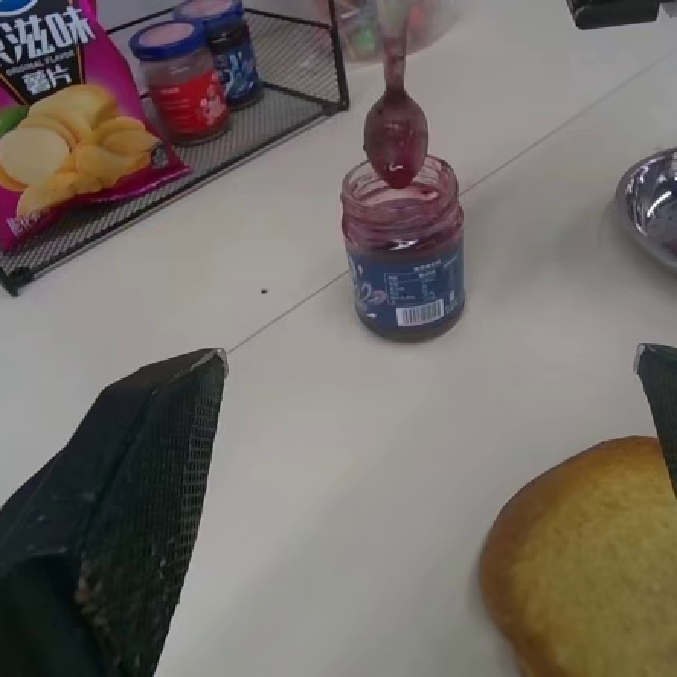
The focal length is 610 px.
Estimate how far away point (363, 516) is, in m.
0.246
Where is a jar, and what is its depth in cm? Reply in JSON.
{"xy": [403, 234], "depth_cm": 27.0}
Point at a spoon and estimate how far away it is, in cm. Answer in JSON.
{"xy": [395, 127], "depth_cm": 25.7}
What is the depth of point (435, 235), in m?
0.275
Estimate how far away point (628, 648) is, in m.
0.181
